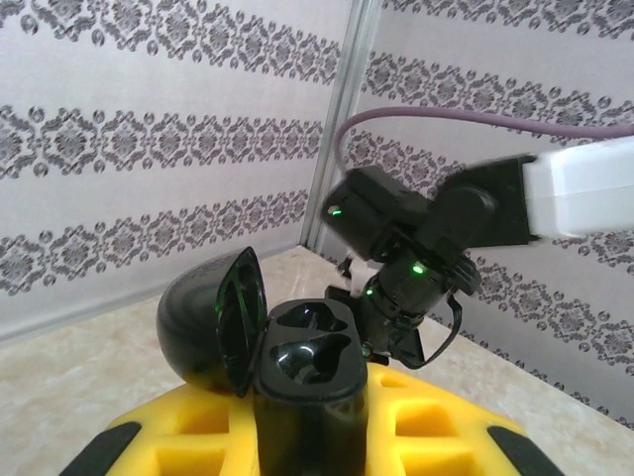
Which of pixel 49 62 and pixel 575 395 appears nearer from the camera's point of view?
pixel 49 62

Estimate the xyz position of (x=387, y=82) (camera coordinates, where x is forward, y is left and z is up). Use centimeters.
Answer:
(67.1, -13.4, 27.3)

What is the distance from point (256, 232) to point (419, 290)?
44.0 cm

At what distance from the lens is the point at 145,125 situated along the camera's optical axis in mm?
465

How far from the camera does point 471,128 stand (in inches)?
23.75

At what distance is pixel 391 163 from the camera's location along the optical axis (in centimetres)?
69.9

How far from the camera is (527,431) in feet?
1.479

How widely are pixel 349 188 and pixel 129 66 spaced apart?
11.37 inches

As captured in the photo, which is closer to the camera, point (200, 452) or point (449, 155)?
point (200, 452)

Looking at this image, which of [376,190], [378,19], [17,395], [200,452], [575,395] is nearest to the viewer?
[200,452]

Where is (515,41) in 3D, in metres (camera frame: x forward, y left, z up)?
(0.543, -0.289, 0.282)

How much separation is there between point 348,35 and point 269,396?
2.365 ft

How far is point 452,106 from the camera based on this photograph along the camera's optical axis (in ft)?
2.013

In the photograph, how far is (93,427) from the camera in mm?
344

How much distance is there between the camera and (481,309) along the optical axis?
2.128ft

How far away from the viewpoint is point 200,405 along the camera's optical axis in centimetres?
6.9

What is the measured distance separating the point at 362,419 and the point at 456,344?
0.572 meters

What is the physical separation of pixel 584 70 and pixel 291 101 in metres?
0.413

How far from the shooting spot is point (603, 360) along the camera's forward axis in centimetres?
55.3

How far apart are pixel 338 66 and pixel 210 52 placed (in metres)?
0.277

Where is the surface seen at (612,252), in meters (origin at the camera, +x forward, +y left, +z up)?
(0.522, -0.409, -0.015)

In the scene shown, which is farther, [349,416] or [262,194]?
[262,194]

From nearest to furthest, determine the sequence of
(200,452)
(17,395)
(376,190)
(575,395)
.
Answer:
(200,452)
(376,190)
(17,395)
(575,395)
